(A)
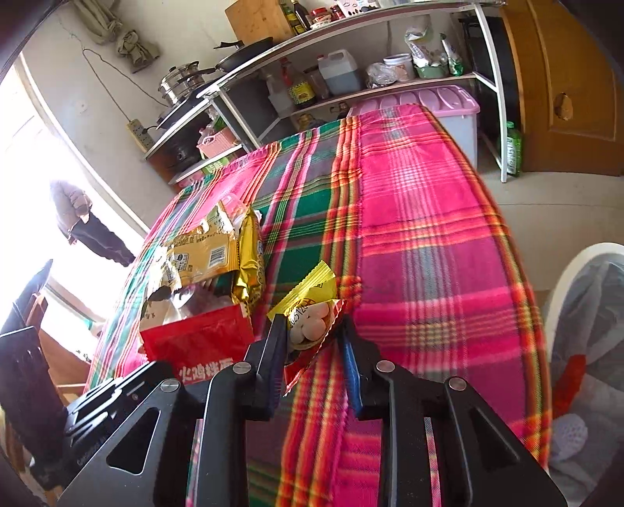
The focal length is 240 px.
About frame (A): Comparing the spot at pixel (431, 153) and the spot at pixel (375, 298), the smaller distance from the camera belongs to the spot at pixel (375, 298).
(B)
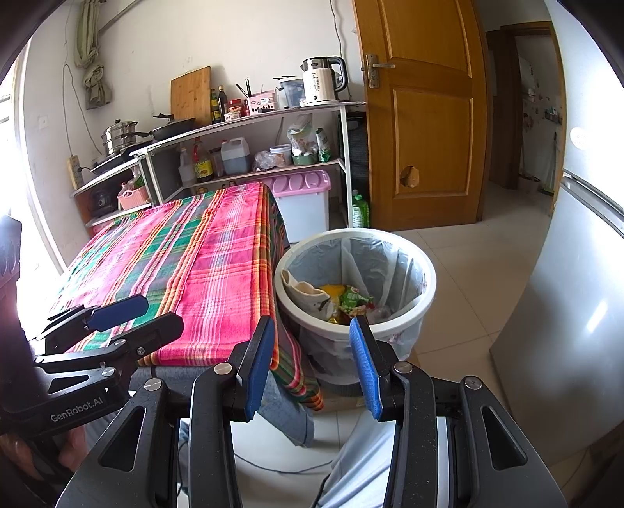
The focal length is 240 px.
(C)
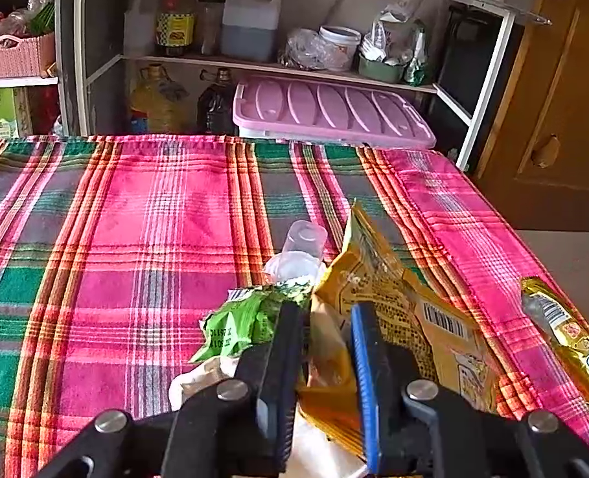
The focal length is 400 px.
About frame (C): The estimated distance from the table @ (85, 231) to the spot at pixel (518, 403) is 33.2 cm.
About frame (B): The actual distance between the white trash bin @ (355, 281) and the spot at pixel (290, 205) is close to 78.4 cm.
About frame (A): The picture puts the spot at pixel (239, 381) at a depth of 7.0 cm.
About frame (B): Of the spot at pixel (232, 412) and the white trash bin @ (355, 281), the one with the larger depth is the white trash bin @ (355, 281).
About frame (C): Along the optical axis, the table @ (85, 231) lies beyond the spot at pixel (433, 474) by 22.6 cm.
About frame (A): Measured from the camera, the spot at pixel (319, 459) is 9.3 cm away.
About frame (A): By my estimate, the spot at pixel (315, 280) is 13.0 cm from the camera.
